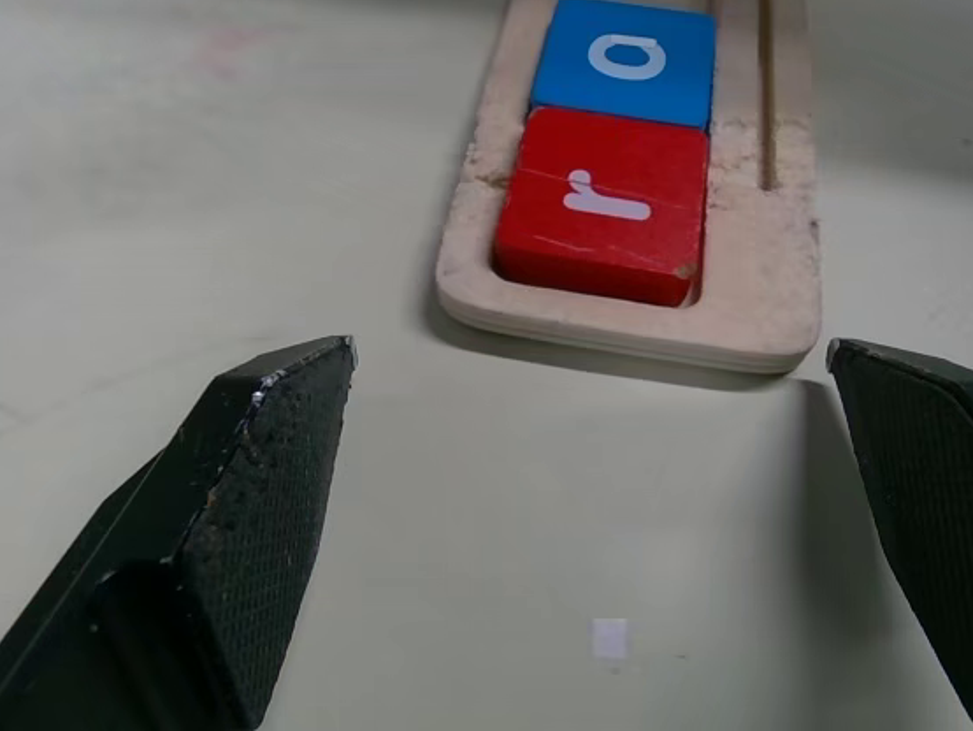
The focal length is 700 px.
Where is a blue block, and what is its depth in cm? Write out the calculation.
Position in the image: (619, 58)
Edge pixels: (545, 49), (712, 72)
Size in the image = √((712 - 545)² + (72 - 49)²) = 169 px
Actual size ≈ 3.2 cm
Depth = focal length · actual size / size in the image = 700 · 3.2 / 169 = 13.3 cm
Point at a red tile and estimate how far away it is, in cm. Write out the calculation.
Position in the image: (603, 211)
Edge pixels: (509, 191), (702, 220)
Size in the image = √((702 - 509)² + (220 - 191)²) = 195 px
Actual size ≈ 3.1 cm
Depth = focal length · actual size / size in the image = 700 · 3.1 / 195 = 11.1 cm
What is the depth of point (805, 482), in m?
0.10
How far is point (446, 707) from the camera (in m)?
0.08
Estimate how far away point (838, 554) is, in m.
0.10
